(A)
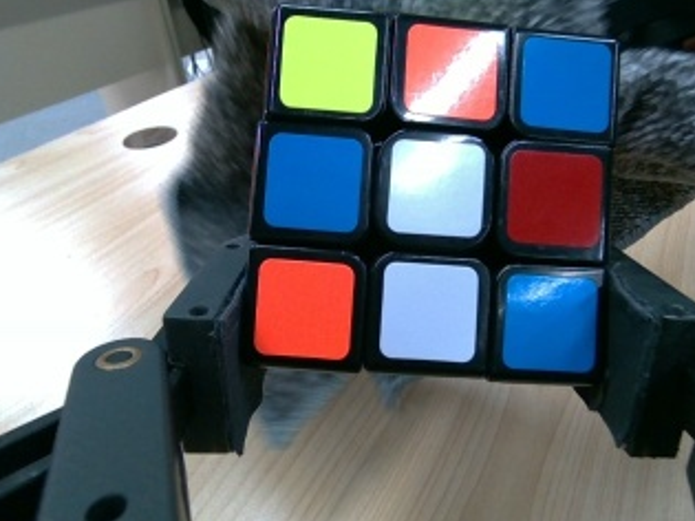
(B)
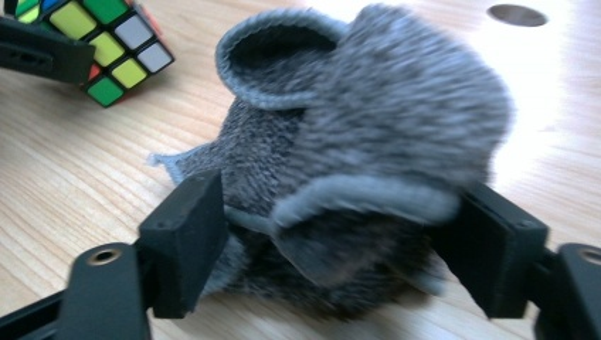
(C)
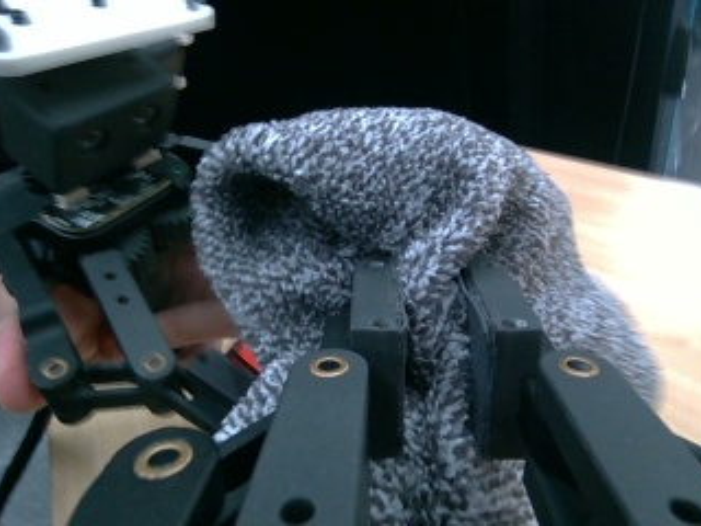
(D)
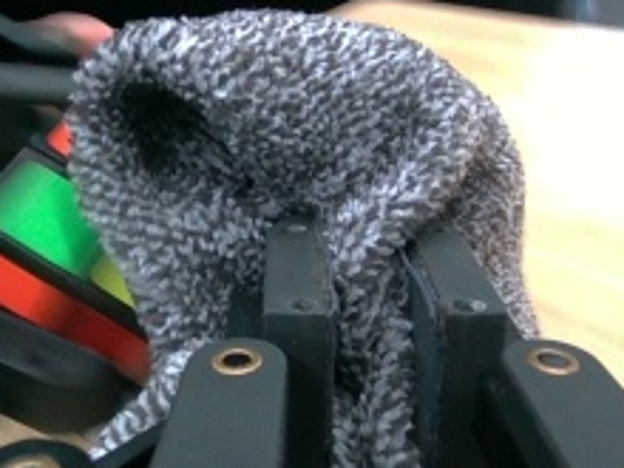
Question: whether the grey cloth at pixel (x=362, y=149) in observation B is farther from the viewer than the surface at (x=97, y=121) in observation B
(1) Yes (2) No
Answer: 2

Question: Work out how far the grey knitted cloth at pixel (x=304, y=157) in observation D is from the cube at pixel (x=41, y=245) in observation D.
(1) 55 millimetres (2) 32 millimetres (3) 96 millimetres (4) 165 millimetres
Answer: 1

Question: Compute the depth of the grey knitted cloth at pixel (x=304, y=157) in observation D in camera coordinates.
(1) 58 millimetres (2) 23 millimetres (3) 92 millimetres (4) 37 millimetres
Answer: 3

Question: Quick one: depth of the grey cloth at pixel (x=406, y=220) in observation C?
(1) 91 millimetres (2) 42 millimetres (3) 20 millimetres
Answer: 1

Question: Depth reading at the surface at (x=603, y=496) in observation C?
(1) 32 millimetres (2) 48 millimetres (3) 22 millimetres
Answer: 2

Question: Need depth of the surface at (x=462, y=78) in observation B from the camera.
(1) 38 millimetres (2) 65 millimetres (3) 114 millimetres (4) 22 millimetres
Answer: 2

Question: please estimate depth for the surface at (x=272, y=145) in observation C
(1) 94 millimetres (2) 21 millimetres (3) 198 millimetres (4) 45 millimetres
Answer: 1

